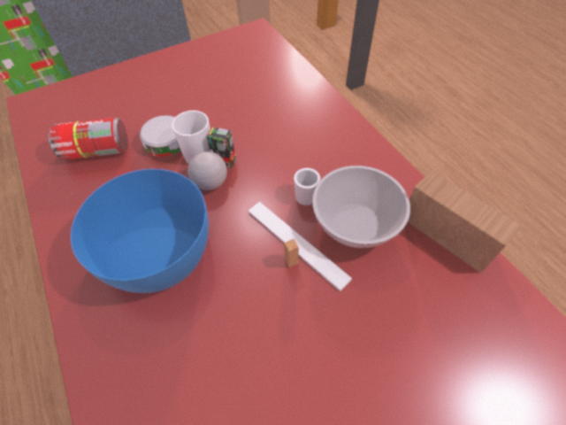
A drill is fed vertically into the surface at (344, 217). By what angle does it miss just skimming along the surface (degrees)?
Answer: 90
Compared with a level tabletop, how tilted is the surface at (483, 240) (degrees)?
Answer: 90
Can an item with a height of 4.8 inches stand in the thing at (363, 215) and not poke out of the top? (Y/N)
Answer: N
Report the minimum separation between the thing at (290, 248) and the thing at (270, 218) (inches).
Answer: 0.2
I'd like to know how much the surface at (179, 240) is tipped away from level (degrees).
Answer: 0
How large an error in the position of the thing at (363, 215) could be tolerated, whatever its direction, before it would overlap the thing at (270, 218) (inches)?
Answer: 1.2
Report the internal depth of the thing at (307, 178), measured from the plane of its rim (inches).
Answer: 1.8
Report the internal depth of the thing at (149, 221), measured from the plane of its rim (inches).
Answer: 3.2
